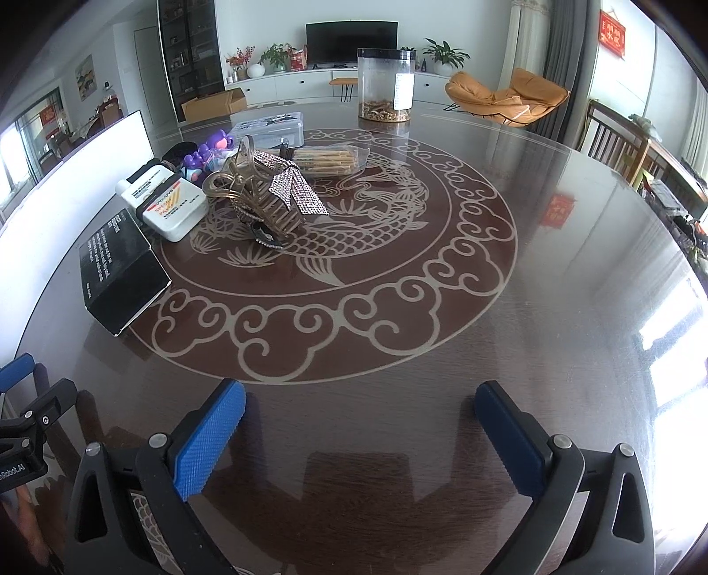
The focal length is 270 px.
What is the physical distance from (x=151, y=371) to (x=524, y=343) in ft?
0.675

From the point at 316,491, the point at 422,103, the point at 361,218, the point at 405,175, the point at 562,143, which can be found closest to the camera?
the point at 316,491

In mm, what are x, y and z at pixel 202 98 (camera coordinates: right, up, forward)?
(-1643, 2153, 1890)

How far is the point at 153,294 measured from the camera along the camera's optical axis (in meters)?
0.139

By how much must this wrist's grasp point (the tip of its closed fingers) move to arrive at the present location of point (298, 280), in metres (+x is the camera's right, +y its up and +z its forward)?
(-0.036, 0.050, 0.023)

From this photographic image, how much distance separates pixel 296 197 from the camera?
157mm

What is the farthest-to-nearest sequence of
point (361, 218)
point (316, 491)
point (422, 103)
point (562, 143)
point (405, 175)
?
point (422, 103) → point (562, 143) → point (405, 175) → point (361, 218) → point (316, 491)

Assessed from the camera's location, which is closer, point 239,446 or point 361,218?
point 239,446

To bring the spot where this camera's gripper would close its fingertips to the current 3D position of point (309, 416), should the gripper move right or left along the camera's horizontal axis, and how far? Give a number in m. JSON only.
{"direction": "left", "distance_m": 0.022}

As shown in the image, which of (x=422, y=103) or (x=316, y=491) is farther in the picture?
(x=422, y=103)

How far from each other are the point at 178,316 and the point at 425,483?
6.17 inches

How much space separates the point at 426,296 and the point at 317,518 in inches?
4.79

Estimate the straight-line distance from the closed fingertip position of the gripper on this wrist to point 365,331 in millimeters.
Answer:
24

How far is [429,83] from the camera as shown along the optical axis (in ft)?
6.189

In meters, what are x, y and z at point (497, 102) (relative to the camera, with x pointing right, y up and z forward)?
(0.856, 1.236, 1.170)

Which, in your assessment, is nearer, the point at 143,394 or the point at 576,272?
the point at 143,394

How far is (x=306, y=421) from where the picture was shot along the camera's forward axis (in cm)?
10.7

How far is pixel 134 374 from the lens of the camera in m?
0.113

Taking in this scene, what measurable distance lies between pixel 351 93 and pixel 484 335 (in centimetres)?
277.7

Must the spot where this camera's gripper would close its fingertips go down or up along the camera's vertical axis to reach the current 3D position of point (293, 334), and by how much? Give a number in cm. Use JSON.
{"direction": "up", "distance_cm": 2.1}

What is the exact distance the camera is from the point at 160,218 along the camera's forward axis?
163 millimetres

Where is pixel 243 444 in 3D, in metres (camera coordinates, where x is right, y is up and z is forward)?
(-0.050, -0.061, 0.099)

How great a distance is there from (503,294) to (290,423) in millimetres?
136

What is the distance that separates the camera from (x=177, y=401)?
0.108 meters

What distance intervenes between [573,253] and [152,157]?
0.594m

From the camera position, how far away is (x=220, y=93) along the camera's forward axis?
6.097 ft

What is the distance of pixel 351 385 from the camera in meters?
0.117
